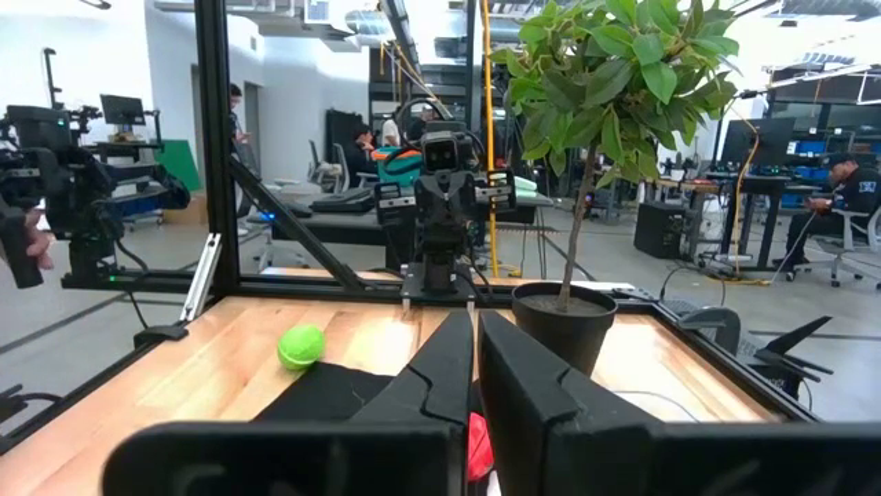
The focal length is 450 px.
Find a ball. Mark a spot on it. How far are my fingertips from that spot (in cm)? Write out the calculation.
Where the fingertips would meet: pixel (479, 328), depth ≈ 10.9 cm
Ball: pixel (300, 343), depth ≈ 51.4 cm
Forward = object depth - fingertip depth = 51.4 - 10.9 = 40.5 cm
Right of the fingertips ≈ -16.7 cm
Down from the fingertips ≈ 8.7 cm
Total distance = √(forward² + right² + down²) = √(40.5² + (-16.7)² + 8.7²) = 44.7 cm
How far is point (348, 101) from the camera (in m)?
4.862
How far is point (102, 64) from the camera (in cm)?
394.5
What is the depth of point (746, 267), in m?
4.001
